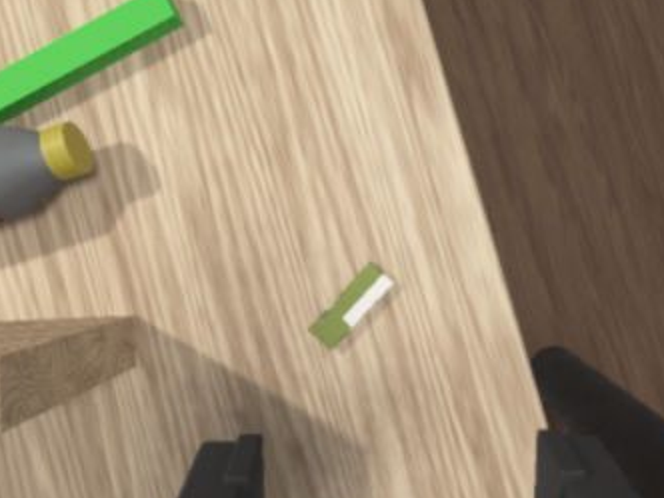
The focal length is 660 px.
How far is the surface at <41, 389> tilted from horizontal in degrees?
90
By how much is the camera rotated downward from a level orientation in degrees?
84
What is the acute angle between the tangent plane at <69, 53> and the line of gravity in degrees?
90
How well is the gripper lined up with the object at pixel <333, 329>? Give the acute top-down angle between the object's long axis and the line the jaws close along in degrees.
47
